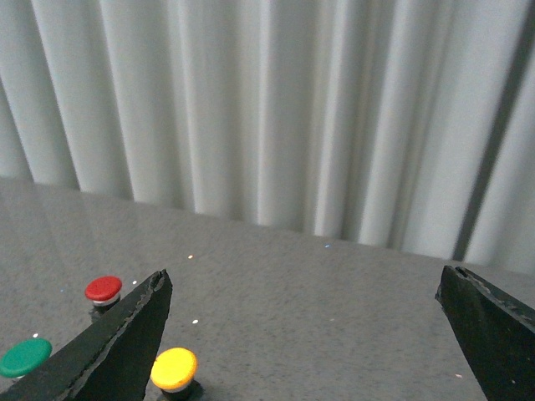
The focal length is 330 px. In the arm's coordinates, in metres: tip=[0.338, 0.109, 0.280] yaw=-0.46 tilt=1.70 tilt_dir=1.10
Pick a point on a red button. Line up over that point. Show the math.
Red button: pixel (103, 288)
Where the gripper would land: below the picture
Error right in the picture ≈ -0.190 m
Error up in the picture ≈ 0.222 m
Picture right, in the arm's axes = (cos(yaw), sin(yaw)) = (cos(-0.46), sin(-0.46)) = (0.896, -0.444)
Picture up, in the arm's axes = (-sin(yaw), cos(yaw)) = (0.444, 0.896)
Move = error right × picture right + error up × picture up = -0.190 × (0.896, -0.444) + 0.222 × (0.444, 0.896) = (-0.072, 0.283) m
Target = tip + move = (0.338, 0.109) + (-0.072, 0.283) = (0.266, 0.392) m
Length of the move = √((-0.072)² + 0.283²) = 0.292 m
Lined up to begin with (within 0.02 m)? 0.292 ≥ 0.02, so no
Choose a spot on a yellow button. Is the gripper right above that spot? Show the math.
Yellow button: pixel (175, 365)
Where the gripper would land: below the picture
Error right in the picture ≈ -0.086 m
Error up in the picture ≈ 0.127 m
Picture right, in the arm's axes = (cos(yaw), sin(yaw)) = (cos(-0.46), sin(-0.46)) = (0.896, -0.444)
Picture up, in the arm's axes = (-sin(yaw), cos(yaw)) = (0.444, 0.896)
Move = error right × picture right + error up × picture up = -0.086 × (0.896, -0.444) + 0.127 × (0.444, 0.896) = (-0.021, 0.152) m
Target = tip + move = (0.338, 0.109) + (-0.021, 0.152) = (0.317, 0.261) m
Length of the move = √((-0.021)² + 0.152²) = 0.153 m
Lined up (within 0.02 m)? 0.153 ≥ 0.02, so no
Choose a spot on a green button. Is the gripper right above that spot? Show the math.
Green button: pixel (30, 352)
Where the gripper would land: below the picture
Error right in the picture ≈ -0.215 m
Error up in the picture ≈ 0.135 m
Picture right, in the arm's axes = (cos(yaw), sin(yaw)) = (cos(-0.46), sin(-0.46)) = (0.896, -0.444)
Picture up, in the arm's axes = (-sin(yaw), cos(yaw)) = (0.444, 0.896)
Move = error right × picture right + error up × picture up = -0.215 × (0.896, -0.444) + 0.135 × (0.444, 0.896) = (-0.133, 0.216) m
Target = tip + move = (0.338, 0.109) + (-0.133, 0.216) = (0.205, 0.325) m
Length of the move = √((-0.133)² + 0.216²) = 0.254 m
Lined up (within 0.02 m)? 0.254 ≥ 0.02, so no
